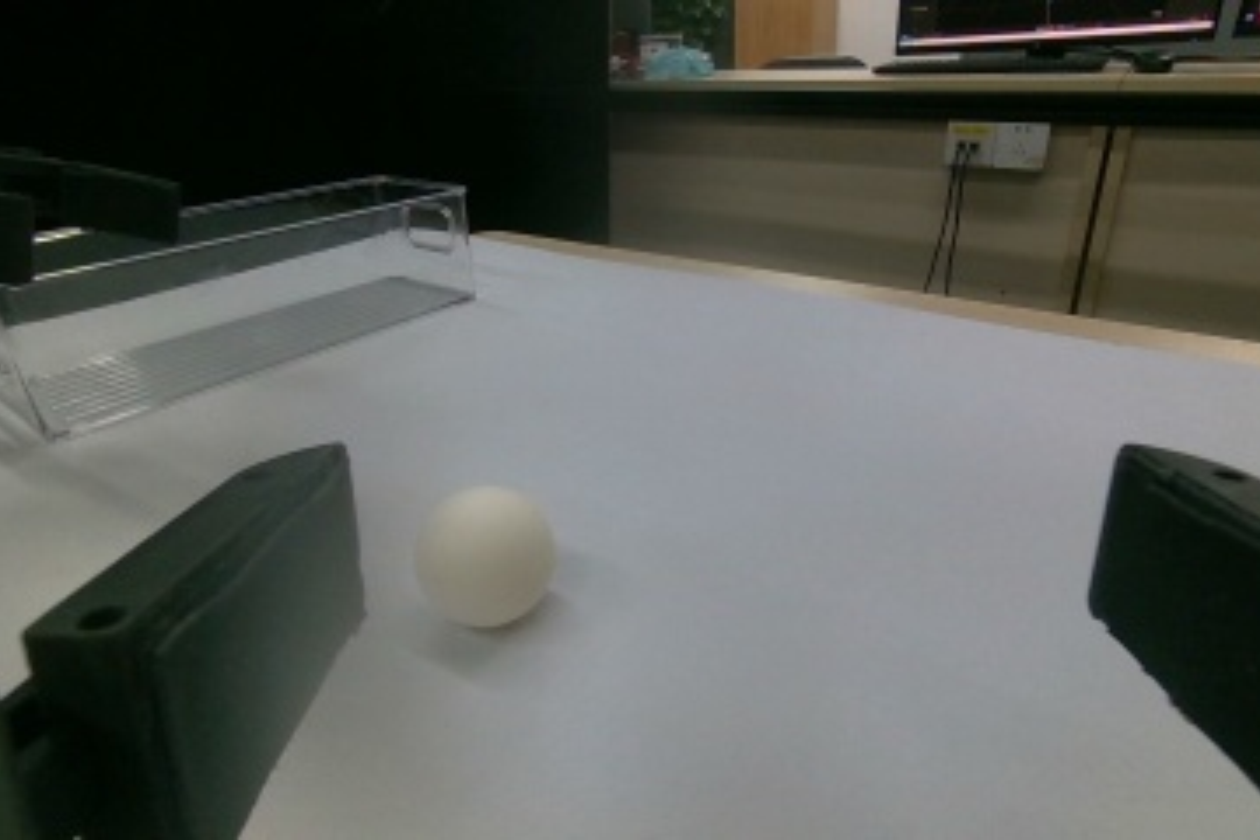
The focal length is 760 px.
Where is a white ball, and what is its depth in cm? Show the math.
Pixel: (488, 551)
Endpoints: (418, 556), (554, 556)
Size in pixels = 554 - 418 = 136 px
Physical size ≈ 3.7 cm
Depth = focal length · physical size / size in pixels = 760 · 3.7 / 136 = 20.7 cm
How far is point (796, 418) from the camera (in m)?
0.336
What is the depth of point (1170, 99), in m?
1.255
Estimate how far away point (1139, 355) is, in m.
0.378
